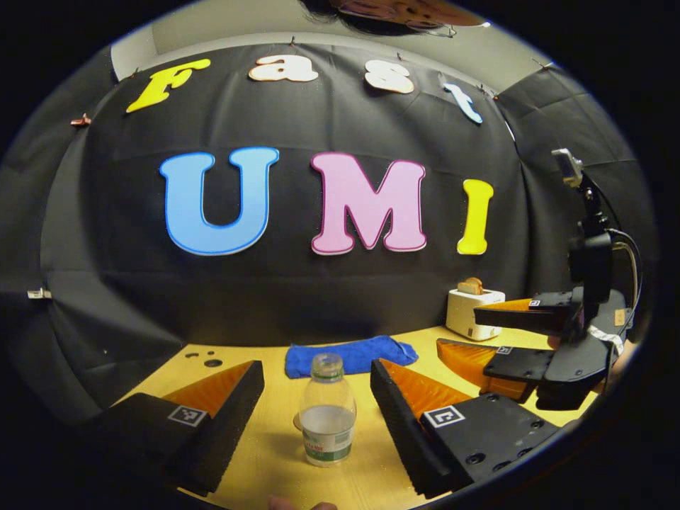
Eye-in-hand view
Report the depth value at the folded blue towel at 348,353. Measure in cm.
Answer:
It's 62.2 centimetres away.
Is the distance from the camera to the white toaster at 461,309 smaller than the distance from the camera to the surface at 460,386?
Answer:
no
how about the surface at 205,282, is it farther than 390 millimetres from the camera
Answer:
yes
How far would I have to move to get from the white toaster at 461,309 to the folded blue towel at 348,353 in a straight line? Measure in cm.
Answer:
They're about 42.3 centimetres apart.
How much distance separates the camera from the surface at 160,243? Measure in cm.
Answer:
It's roughly 48.6 centimetres from the lens.
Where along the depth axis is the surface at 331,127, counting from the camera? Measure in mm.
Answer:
About 576 millimetres from the camera.
